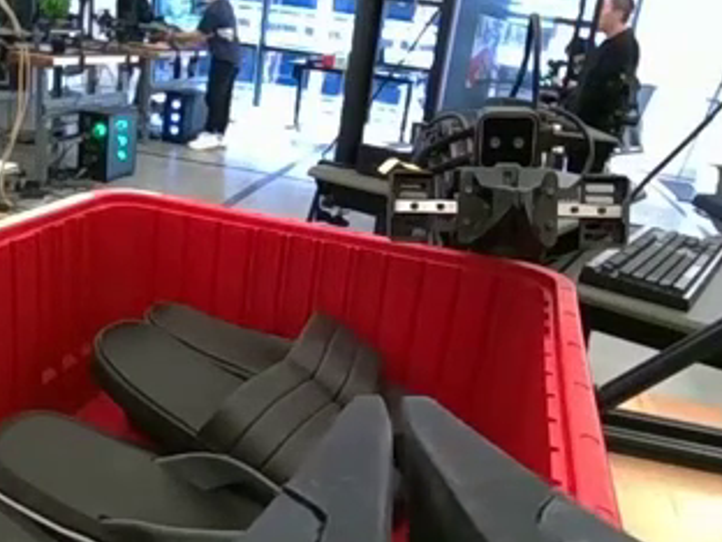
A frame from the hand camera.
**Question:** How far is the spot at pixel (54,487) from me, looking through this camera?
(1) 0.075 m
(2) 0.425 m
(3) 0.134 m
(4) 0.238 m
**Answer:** 2

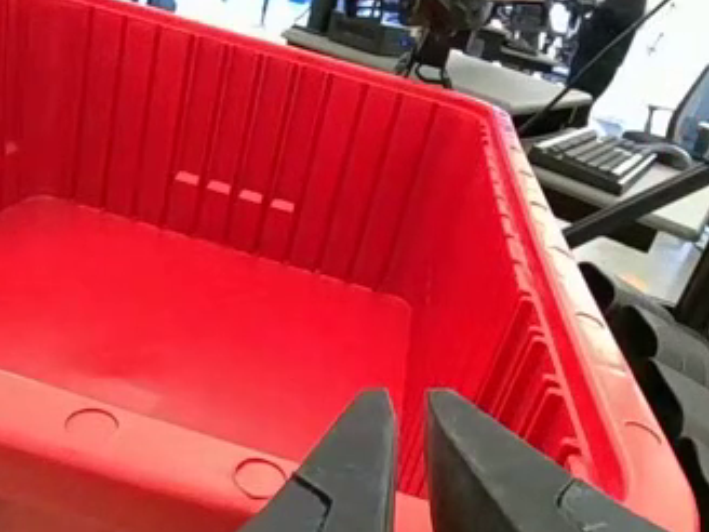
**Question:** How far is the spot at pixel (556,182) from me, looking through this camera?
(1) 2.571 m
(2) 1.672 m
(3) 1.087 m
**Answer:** 3

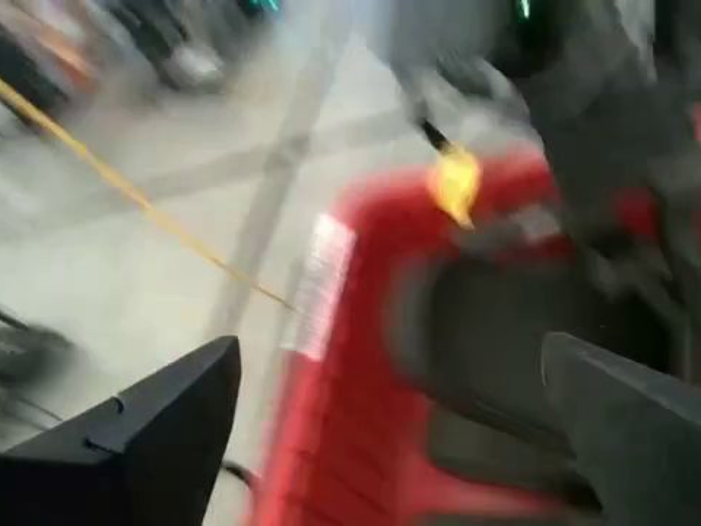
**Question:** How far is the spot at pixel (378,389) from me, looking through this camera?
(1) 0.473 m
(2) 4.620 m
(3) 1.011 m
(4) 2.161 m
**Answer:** 1

